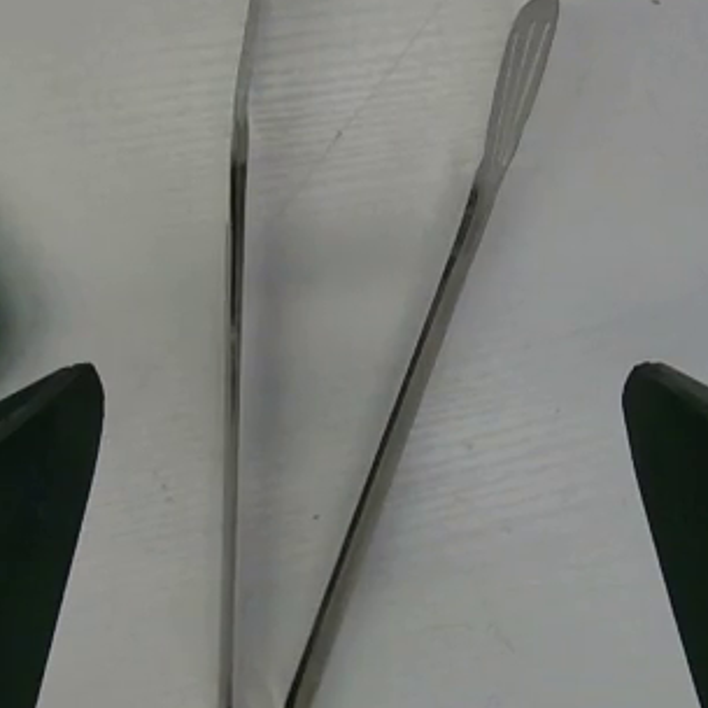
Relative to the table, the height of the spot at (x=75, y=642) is 0 mm.
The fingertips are 151 mm off the table.
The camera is 299 mm above the table.
